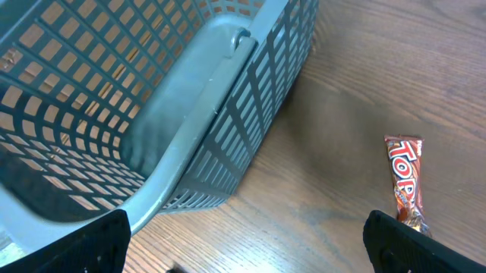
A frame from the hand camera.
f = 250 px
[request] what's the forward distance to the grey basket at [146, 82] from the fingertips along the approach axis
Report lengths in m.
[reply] 0.370
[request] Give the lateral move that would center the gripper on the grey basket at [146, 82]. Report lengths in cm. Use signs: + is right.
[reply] -17.9
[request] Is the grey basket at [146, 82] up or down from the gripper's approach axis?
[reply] down
